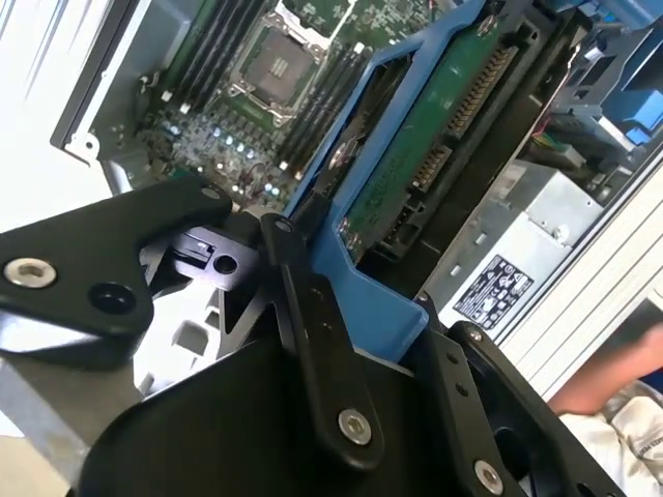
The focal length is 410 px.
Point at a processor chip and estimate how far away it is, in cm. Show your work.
Location: (282, 62)
Endpoints: (258, 96), (296, 42)
Span in pixels = √((296 - 258)² + (96 - 42)²) = 66 px
Real span ≈ 6.9 cm
Distance = focal length · real span / span in pixels = 410 · 6.9 / 66 = 42.9 cm
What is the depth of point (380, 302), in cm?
11.4
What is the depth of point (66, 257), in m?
0.071
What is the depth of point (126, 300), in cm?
7.1
